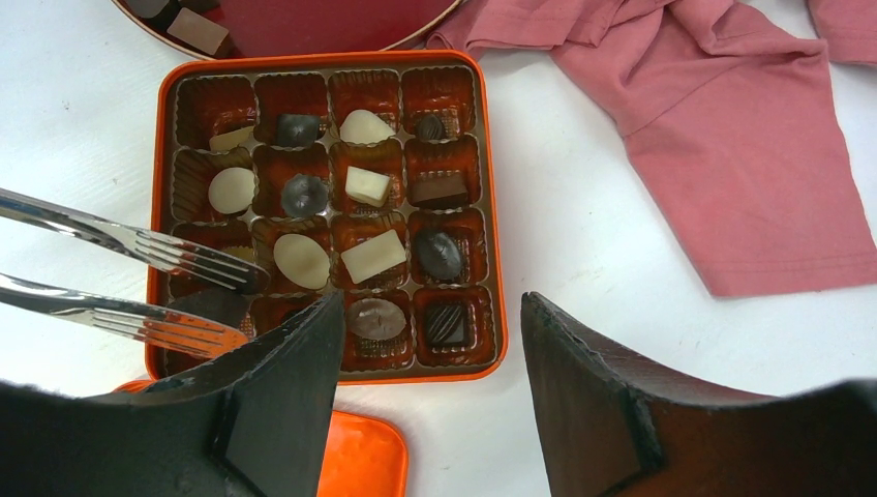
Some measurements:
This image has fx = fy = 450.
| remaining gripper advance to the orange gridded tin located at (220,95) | 161 mm |
